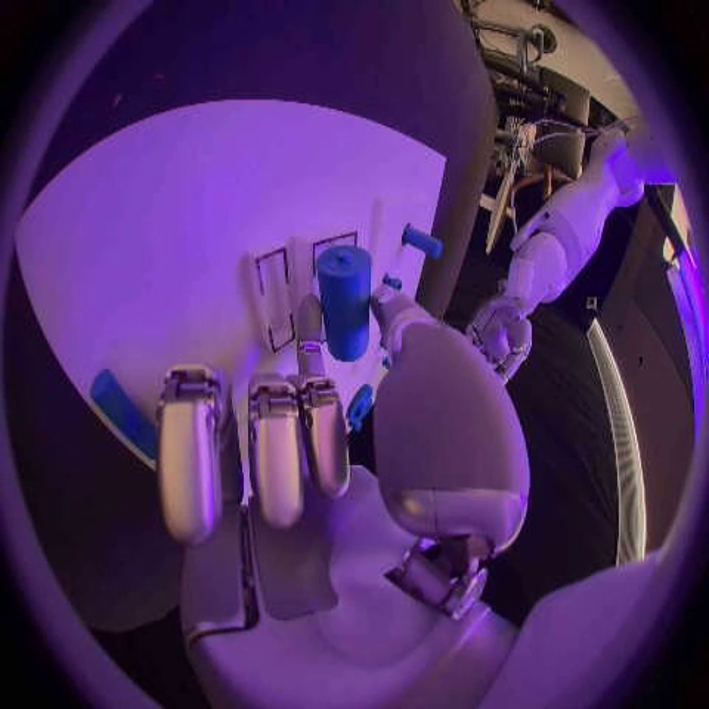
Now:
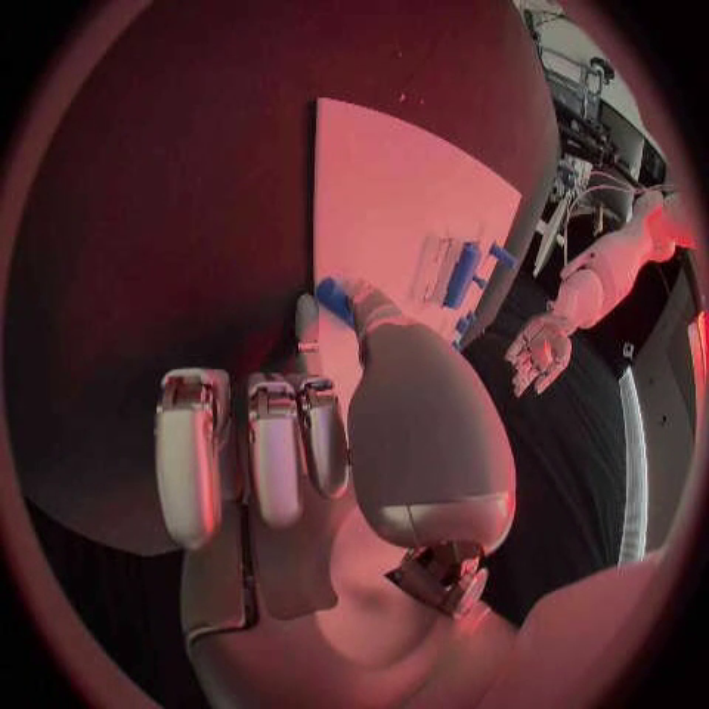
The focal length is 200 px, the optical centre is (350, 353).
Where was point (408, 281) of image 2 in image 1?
[239, 331]
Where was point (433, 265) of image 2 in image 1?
[268, 296]
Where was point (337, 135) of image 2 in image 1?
out of view
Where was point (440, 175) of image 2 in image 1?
[235, 155]
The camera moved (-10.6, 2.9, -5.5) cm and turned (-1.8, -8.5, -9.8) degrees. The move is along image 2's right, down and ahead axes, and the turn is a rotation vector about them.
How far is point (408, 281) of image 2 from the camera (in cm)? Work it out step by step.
Same point in image 1: (239, 331)
Lens distortion: too large to triangulate
Depth ≈ 18.2 cm
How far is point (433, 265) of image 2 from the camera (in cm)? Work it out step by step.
Same point in image 1: (268, 296)
Lens distortion: too large to triangulate
Depth ≈ 17.4 cm
